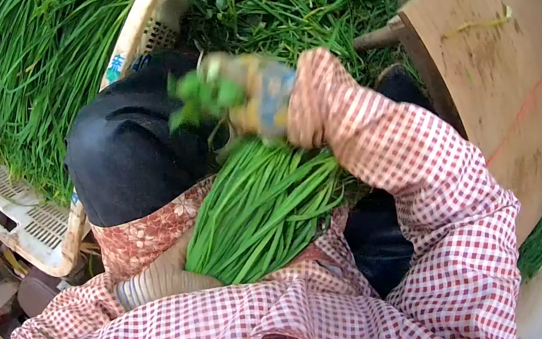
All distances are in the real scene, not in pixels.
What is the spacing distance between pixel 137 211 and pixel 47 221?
18.33 inches

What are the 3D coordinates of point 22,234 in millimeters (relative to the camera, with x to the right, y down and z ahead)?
(-530, 168, 412)

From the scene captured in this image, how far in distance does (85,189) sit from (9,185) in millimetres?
564

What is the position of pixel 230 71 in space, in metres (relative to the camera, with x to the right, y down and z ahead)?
(-0.035, -0.086, 0.232)

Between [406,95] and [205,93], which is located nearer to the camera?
[205,93]

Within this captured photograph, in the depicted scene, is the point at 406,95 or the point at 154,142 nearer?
the point at 154,142

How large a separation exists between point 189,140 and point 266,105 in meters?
0.126

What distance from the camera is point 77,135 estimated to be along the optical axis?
229 mm

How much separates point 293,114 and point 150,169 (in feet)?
0.513

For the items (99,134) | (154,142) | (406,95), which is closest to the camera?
(99,134)

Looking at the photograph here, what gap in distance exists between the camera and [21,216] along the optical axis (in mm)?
452

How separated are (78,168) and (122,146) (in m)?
0.057

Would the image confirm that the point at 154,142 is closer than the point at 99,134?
No

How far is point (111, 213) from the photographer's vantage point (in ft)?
0.832

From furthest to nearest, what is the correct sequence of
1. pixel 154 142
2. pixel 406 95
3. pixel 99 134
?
1. pixel 406 95
2. pixel 154 142
3. pixel 99 134

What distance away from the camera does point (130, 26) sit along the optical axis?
0.292 m

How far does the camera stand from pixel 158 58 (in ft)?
1.539

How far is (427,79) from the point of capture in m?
0.373

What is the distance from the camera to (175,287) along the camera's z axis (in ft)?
0.861

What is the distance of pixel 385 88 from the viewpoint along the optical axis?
0.702m

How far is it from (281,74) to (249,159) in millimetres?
101

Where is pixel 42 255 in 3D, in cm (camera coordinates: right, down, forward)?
(-46.8, 20.5, 42.1)

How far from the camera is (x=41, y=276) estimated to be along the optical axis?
0.505 metres
